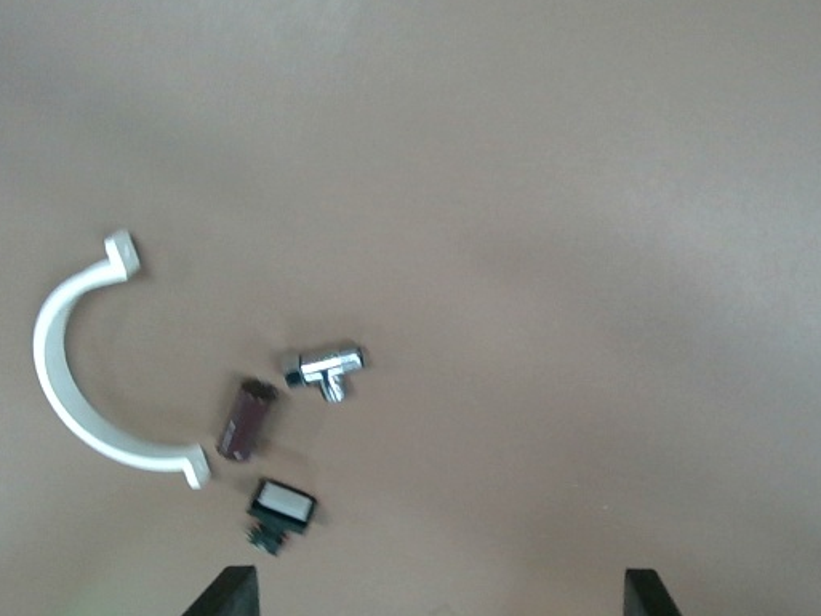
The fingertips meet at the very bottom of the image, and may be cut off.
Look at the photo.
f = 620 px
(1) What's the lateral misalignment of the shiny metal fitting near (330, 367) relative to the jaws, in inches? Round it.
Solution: 4 left
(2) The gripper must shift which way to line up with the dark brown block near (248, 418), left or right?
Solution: left
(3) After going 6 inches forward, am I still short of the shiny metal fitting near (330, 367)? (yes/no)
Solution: yes
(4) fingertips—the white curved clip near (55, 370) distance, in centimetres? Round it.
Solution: 43
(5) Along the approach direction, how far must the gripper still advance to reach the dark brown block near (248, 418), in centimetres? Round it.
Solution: 31
